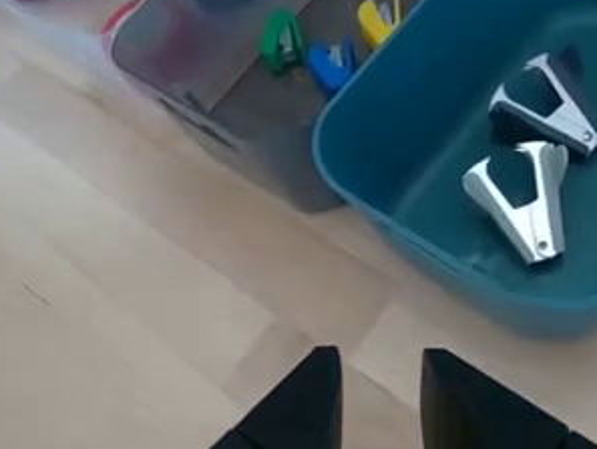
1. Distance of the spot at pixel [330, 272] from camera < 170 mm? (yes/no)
No
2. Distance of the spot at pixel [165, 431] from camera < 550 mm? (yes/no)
Yes
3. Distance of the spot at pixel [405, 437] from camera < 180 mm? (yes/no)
No
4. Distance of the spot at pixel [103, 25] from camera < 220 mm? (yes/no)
No
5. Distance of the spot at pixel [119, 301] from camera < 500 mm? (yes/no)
Yes
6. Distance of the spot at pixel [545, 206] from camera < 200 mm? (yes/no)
No
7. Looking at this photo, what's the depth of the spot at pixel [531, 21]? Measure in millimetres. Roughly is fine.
351 mm
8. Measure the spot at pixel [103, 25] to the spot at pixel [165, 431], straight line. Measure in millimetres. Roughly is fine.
325 mm
